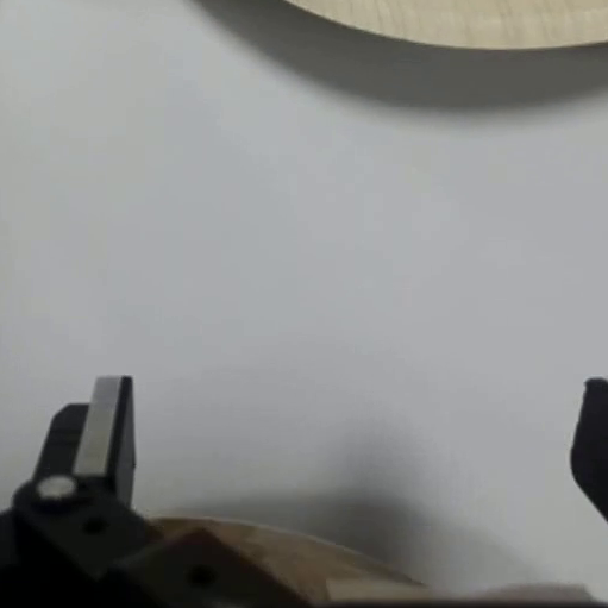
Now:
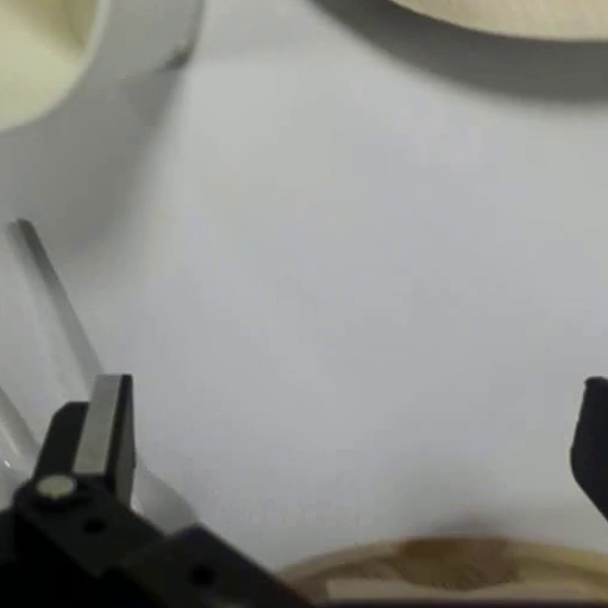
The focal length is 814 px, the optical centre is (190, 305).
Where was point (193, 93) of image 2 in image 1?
[1, 16]
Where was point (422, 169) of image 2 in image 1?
[231, 147]
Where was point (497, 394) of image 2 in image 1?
[272, 389]
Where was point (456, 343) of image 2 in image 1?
[240, 332]
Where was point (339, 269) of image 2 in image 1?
[133, 238]
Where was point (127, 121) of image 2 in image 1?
out of view
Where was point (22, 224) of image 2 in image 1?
out of view
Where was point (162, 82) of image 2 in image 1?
out of view
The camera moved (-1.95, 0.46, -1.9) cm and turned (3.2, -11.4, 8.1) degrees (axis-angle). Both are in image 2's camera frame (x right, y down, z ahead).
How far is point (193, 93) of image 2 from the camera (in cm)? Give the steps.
Match in image 1: (1, 16)
Lens distortion: small
With the camera's turn undone = (1, 16) rotated by (-3.2, 11.4, -8.1) degrees = (134, 91)
Shift in x = 134 - 193 = -59 px
Pixels from centre = 134 - 190 = -56 px
Depth = (focal length * move right - pixels from centre * move ahead) / shift = (814 * (-1.95) - (-56) * (-1.9)) / (-59) = (-1587.3 - 106.4) / (-59) = -1693.7 / (-59) = 28.7 cm
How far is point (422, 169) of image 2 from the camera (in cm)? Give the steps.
Match in image 1: (231, 147)
Lens distortion: small
With the camera's turn undone = (231, 147) rotated by (-3.2, 11.4, -8.1) degrees = (375, 174)
Shift in x = 375 - 422 = -47 px
Pixels from centre = 375 - 190 = 185 px
Depth = (focal length * move right - pixels from centre * move ahead) / shift = (814 * (-1.95) - 185 * (-1.9)) / (-47) = (-1587.3 - (-351.5)) / (-47) = -1235.8 / (-47) = 26.3 cm
